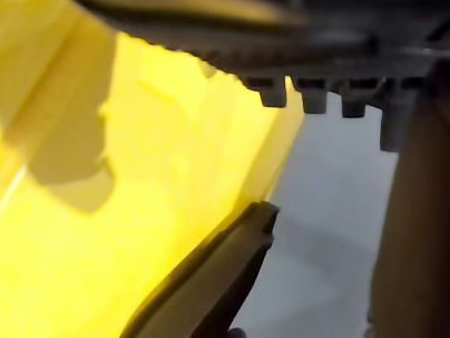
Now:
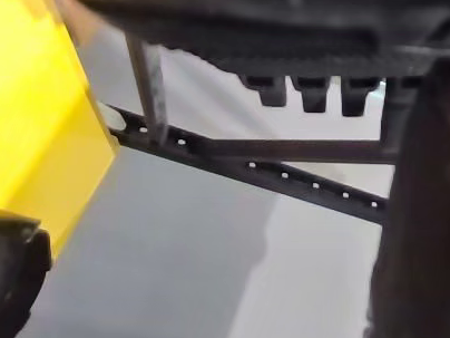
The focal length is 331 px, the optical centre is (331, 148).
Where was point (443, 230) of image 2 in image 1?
on the gripper
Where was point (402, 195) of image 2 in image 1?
on the gripper
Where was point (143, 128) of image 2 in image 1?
hidden
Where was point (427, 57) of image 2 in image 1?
on the gripper
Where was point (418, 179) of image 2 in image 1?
on the gripper
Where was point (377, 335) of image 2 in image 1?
on the gripper
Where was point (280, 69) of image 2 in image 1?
on the gripper
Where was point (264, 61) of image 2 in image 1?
on the gripper
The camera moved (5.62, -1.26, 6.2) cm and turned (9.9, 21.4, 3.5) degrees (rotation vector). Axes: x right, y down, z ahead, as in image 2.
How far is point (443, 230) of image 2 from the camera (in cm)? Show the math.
Match in image 1: it moves with the camera, so can't triangulate
Estimated depth ≈ 5.3 cm
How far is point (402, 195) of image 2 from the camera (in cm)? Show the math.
Match in image 1: it moves with the camera, so can't triangulate
Estimated depth ≈ 6.1 cm
